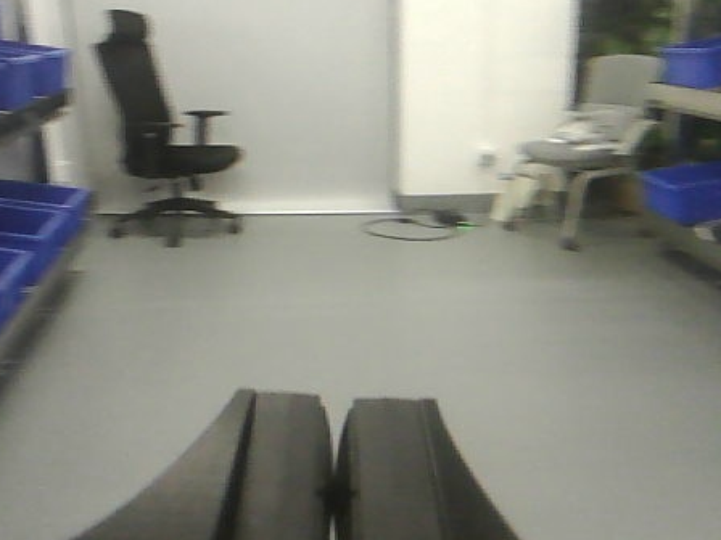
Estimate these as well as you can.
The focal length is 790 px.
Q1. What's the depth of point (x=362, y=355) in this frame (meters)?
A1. 2.46 metres

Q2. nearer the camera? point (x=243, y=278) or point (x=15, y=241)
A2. point (x=15, y=241)

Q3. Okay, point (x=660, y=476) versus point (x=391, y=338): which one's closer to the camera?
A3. point (x=660, y=476)

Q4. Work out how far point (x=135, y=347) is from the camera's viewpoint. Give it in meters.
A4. 2.53 metres

